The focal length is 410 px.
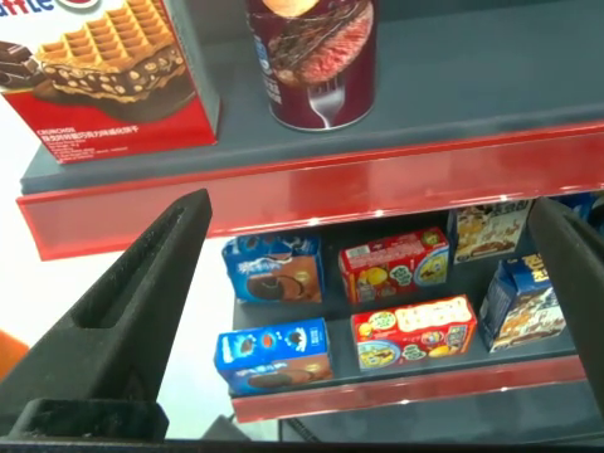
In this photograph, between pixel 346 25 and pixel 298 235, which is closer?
pixel 346 25

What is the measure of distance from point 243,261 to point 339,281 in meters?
0.141

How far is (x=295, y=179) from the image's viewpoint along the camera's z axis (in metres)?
0.226

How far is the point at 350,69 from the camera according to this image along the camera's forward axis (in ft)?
0.676

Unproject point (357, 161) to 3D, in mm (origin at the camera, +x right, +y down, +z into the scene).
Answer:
(31, -35, 222)

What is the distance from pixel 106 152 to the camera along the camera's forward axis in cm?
23.2

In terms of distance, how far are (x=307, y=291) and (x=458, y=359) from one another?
213mm

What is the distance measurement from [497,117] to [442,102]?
3.3cm

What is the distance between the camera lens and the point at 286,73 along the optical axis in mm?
208

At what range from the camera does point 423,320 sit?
1.507 ft

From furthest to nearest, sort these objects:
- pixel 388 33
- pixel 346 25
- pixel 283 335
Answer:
pixel 283 335 > pixel 388 33 > pixel 346 25

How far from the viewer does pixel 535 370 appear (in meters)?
0.483

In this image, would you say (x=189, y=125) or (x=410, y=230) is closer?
(x=189, y=125)

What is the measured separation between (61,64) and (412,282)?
1.523 feet

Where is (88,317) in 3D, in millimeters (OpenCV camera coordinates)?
(-42, 18, 85)

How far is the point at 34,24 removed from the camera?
0.179m

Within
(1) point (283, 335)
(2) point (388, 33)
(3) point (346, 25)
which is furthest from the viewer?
(1) point (283, 335)

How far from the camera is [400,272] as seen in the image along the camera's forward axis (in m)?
0.530

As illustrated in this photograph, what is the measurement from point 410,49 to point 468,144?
98 millimetres

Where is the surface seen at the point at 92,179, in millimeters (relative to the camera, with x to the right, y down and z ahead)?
(-112, -25, 231)

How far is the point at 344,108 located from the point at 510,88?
10.7 centimetres

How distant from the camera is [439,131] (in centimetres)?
22.3

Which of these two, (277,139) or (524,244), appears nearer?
(277,139)
